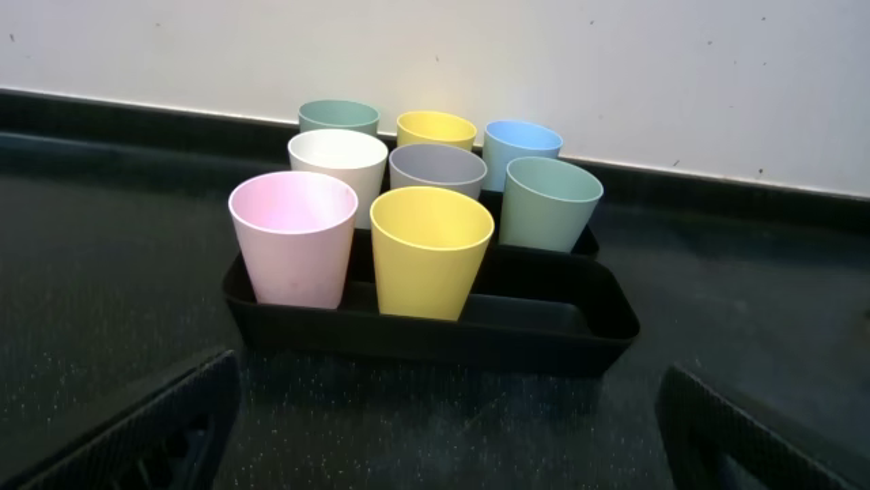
What would you say the width of the yellow cup at 432,225 is, in metres? Number only.
0.063
Please work out how wide the pink cup at 291,206 is. (Unit: metres) Number only.
0.065
So how far away from us is the teal cup at 545,181 in this picture, in metres? Number only.
0.378
